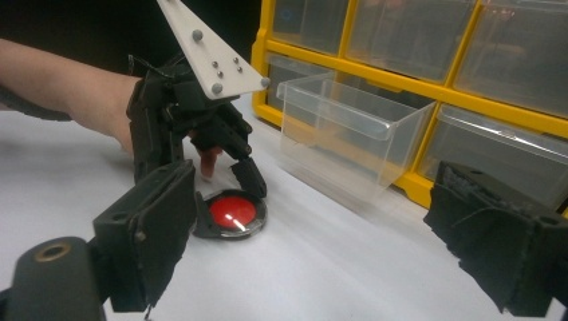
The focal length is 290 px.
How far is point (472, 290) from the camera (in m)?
0.218
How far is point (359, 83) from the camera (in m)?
0.331
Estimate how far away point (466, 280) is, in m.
0.226
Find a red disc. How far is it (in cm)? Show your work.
Location: (233, 210)
Edge pixels: (212, 213), (255, 213)
Size in the image = 255 - 212 = 43 px
True size ~ 3.7 cm
Distance = focal length * true size / size in the image = 290 * 3.7 / 43 = 25.0 cm
